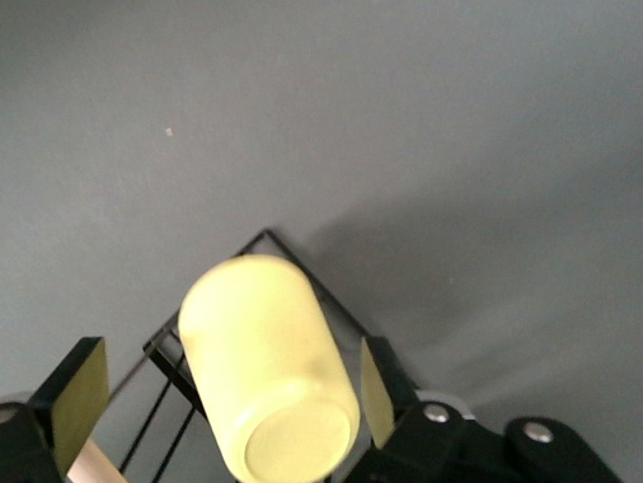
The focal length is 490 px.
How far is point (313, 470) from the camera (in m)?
0.177
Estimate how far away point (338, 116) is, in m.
0.317
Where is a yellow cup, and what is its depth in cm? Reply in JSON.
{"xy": [264, 370], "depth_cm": 17.2}
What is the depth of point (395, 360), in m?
0.137
